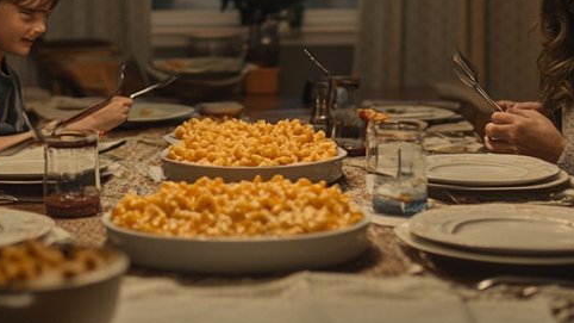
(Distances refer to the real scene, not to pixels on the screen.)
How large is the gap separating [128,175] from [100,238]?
517 millimetres

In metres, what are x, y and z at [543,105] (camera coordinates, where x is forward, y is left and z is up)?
(2.40, -0.55, 0.12)

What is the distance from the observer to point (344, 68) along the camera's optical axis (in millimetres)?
4798

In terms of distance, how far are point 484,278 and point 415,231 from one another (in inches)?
4.4

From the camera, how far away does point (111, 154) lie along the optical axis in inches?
83.7

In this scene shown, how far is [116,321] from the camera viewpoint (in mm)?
1024

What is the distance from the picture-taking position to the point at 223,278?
1.19m

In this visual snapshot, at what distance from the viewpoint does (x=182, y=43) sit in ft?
15.6

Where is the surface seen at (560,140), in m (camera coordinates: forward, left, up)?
(2.05, -0.50, 0.04)

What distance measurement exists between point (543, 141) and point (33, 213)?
0.99 meters

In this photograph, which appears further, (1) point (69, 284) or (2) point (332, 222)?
(2) point (332, 222)

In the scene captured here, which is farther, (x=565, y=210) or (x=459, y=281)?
(x=565, y=210)

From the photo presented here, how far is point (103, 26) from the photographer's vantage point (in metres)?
4.59

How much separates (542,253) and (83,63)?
2.45 meters

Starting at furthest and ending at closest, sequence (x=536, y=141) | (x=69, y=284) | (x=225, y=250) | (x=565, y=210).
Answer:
(x=536, y=141), (x=565, y=210), (x=225, y=250), (x=69, y=284)

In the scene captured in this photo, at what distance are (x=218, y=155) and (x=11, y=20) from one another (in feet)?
3.78

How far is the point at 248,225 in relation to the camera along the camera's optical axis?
4.06ft

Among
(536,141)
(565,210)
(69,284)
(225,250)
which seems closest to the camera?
(69,284)

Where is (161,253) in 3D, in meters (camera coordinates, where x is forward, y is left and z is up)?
(1.20, 0.14, -0.10)

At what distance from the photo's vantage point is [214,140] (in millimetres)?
1831

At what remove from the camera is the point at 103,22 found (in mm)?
4585

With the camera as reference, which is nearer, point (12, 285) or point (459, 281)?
point (12, 285)

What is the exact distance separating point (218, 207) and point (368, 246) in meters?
0.19
